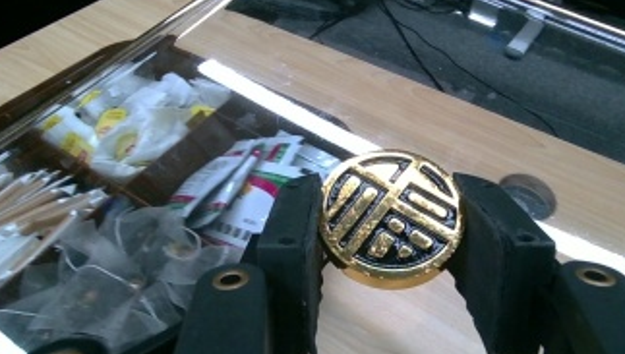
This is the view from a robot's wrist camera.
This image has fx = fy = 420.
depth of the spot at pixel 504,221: 2.9 inches
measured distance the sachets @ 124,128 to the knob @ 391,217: 11.2 inches
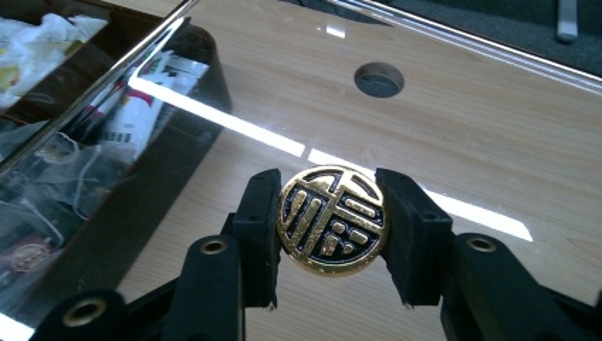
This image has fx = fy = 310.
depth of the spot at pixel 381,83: 12.0 inches
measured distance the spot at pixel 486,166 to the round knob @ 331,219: 9.0 inches
